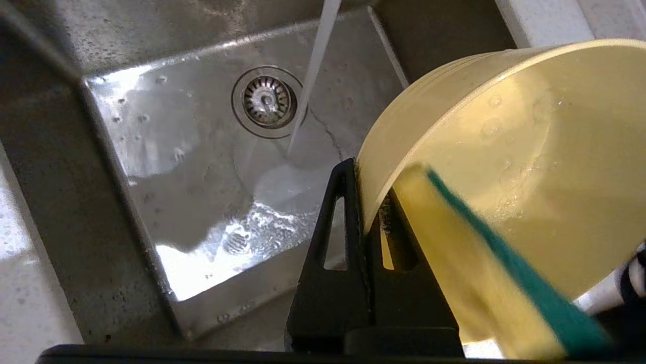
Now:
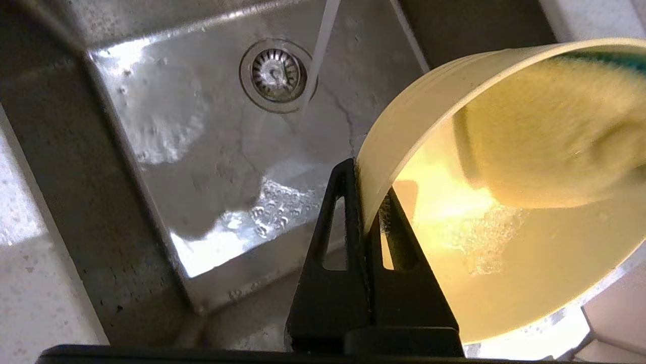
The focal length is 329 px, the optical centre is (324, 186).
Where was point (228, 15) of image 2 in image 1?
[222, 45]
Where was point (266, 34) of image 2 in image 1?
[259, 62]
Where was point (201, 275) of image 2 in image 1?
[190, 299]
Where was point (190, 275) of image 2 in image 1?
[178, 298]
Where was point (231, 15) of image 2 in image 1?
[224, 45]
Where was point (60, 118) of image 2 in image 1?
[55, 147]
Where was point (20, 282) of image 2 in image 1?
[10, 315]
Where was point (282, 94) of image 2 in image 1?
[273, 120]
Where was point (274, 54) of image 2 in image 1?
[266, 82]
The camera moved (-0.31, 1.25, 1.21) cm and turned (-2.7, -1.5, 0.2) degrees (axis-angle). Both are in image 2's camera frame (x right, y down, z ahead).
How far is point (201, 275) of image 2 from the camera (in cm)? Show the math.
Same point in image 1: (190, 299)
Lens distortion: small
Corrected for the turn = (190, 299) rotated by (2.7, 1.5, -0.2) degrees = (202, 281)
Shift in y = 281 − 275 = 6 px, too small to triangulate
Depth ≈ 43.1 cm
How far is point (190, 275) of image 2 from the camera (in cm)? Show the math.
Same point in image 1: (178, 298)
Lens distortion: small
Corrected for the turn = (178, 298) rotated by (2.7, 1.5, -0.2) degrees = (191, 280)
Shift in y = 280 − 275 = 5 px, too small to triangulate
Depth ≈ 42.9 cm
